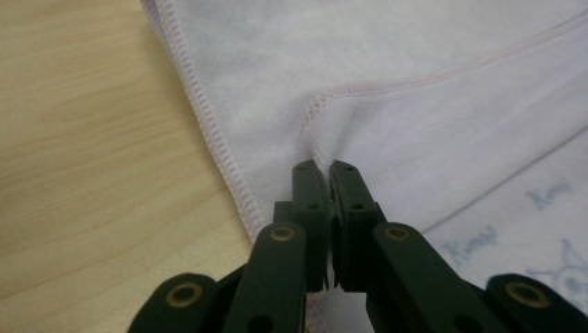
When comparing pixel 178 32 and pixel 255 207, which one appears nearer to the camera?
pixel 255 207

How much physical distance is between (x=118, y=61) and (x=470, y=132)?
0.190m

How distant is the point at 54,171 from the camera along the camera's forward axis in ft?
0.363

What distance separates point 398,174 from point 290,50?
8.5 centimetres

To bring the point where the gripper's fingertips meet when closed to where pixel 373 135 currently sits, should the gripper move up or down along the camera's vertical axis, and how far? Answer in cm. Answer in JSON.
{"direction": "up", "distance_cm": 2.4}

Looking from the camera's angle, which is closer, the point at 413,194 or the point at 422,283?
the point at 422,283

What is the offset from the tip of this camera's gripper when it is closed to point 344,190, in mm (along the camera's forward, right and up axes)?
(-25, 5, 0)

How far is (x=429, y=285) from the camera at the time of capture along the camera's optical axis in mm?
55

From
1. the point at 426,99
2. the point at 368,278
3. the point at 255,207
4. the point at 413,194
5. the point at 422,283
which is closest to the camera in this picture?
the point at 422,283

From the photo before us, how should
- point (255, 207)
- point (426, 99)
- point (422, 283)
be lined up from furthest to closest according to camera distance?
point (426, 99) → point (255, 207) → point (422, 283)

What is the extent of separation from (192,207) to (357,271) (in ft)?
0.215

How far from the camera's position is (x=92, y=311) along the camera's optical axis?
0.093 m

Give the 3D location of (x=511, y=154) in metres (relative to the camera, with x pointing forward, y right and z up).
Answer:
(0.176, 0.128, 0.007)

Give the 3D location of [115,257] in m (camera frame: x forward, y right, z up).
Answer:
(0.101, -0.060, -0.031)

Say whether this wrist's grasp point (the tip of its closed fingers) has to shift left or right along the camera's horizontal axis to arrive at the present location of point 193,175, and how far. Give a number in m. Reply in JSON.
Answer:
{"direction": "left", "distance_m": 0.049}

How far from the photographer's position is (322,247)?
0.079m

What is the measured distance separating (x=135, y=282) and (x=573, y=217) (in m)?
0.221

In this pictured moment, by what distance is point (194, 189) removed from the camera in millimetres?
116

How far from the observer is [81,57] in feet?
0.447

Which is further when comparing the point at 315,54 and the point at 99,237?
the point at 315,54

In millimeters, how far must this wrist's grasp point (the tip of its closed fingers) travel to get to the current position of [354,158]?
36

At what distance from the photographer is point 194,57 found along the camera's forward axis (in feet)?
0.415

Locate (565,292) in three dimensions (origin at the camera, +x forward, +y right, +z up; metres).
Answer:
(0.146, 0.132, -0.061)

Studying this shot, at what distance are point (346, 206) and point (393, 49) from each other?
13.9 centimetres

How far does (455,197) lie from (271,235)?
0.120m

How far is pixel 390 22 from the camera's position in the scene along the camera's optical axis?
0.625ft

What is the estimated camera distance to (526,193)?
0.169 m
